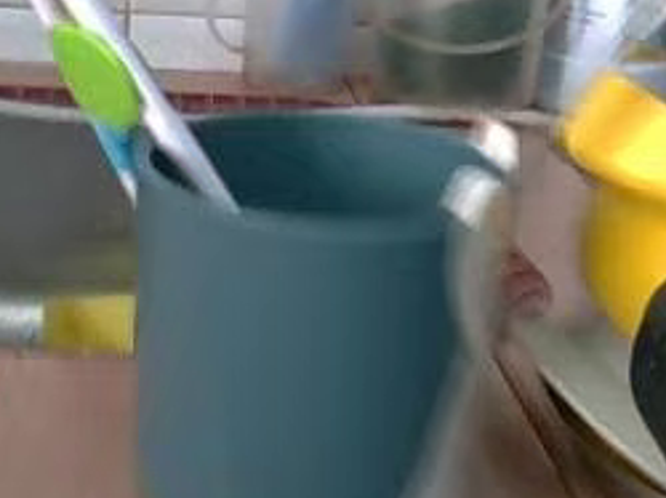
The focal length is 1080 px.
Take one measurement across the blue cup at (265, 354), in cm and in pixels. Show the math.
True span ≈ 7.6 cm
Endpoints: (137, 354), (486, 354)
Span in the image = 486 - 137 = 349 px
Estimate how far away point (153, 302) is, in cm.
23.4
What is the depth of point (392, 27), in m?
0.61
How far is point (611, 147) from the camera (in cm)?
23.7
